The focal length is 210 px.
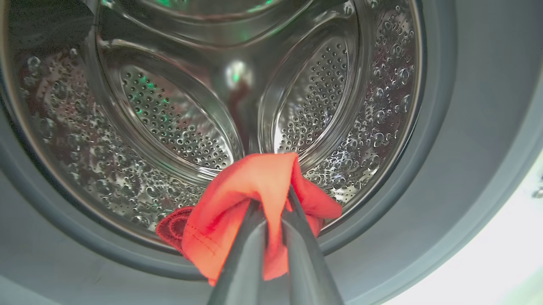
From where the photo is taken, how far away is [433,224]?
0.397 feet

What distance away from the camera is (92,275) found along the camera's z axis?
144mm

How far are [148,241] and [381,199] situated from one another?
20.5cm

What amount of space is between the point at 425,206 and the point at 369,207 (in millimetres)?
41

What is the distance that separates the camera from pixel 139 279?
6.36 inches

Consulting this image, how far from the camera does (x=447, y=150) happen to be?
115mm

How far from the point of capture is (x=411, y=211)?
132 millimetres

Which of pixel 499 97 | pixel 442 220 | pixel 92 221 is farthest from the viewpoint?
pixel 92 221

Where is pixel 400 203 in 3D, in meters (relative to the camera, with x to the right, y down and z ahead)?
(0.088, 0.038, 0.139)

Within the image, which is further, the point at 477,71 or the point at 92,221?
the point at 92,221

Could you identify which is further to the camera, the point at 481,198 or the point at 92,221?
the point at 92,221

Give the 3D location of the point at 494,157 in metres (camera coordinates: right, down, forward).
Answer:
(0.108, 0.005, 0.096)

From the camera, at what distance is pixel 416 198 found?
131 mm

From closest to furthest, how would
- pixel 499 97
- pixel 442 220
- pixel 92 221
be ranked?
pixel 499 97 < pixel 442 220 < pixel 92 221

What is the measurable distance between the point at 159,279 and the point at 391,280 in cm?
17.3

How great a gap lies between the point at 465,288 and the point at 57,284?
291mm

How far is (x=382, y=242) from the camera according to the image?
0.469ft

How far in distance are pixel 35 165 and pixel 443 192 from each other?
11.42 inches

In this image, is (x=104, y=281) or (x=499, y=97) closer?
(x=499, y=97)

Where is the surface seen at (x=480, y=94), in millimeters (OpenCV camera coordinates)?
(99, -25, 94)

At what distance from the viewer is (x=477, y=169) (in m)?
0.102

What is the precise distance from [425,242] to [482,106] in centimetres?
8.3

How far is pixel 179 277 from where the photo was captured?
0.175m
